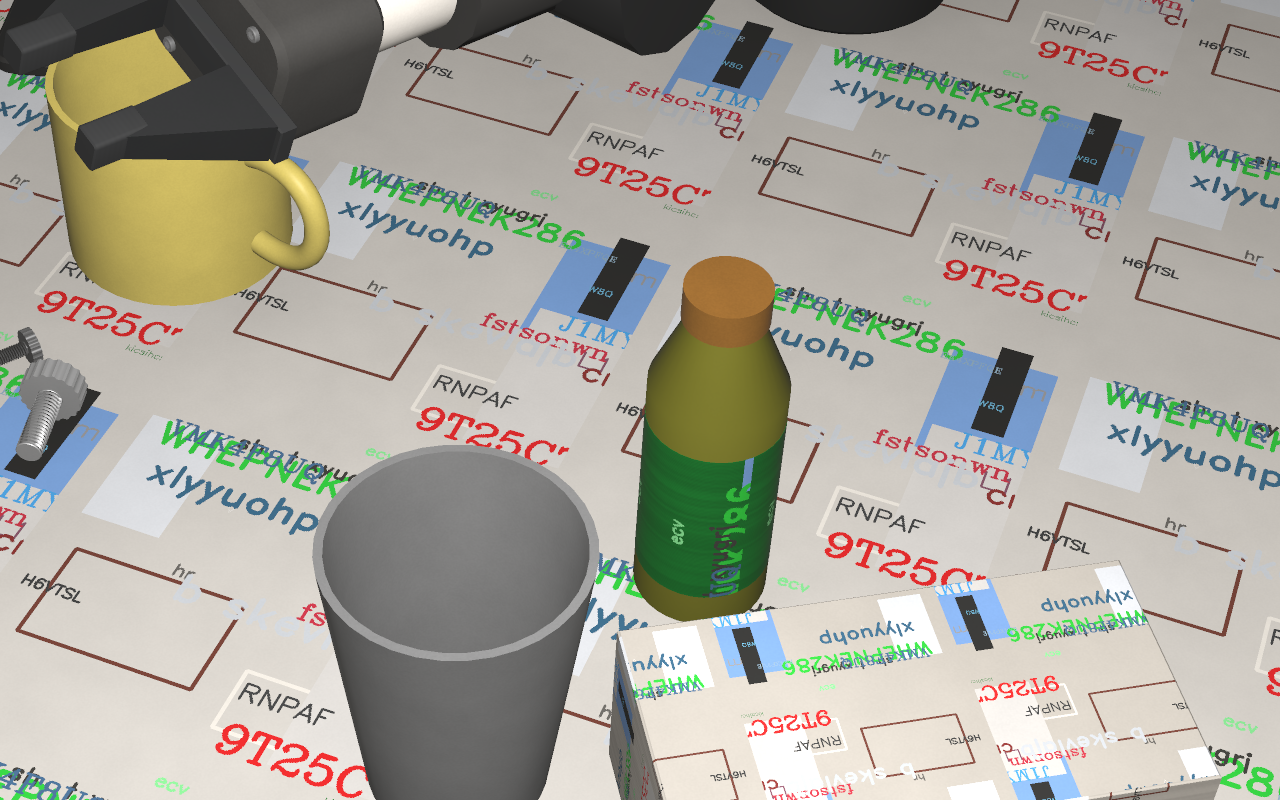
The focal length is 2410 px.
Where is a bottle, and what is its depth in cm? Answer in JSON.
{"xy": [712, 447], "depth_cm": 80.1}
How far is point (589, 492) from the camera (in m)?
0.909
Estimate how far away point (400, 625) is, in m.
0.805
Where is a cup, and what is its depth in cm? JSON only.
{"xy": [456, 590], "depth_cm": 80.5}
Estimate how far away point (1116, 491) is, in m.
0.923
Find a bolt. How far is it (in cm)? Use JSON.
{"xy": [48, 402], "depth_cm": 90.6}
